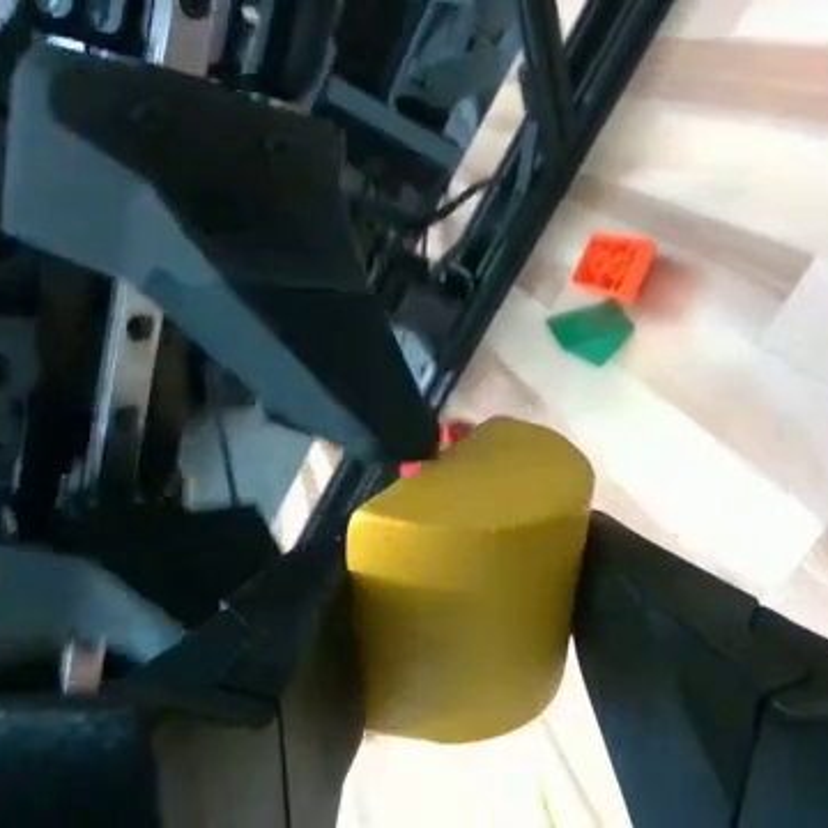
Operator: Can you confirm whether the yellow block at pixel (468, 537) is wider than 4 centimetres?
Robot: nope
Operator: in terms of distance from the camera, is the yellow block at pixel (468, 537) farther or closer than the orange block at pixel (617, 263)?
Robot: closer
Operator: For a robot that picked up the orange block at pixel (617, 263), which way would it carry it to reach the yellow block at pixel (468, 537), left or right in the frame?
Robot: left
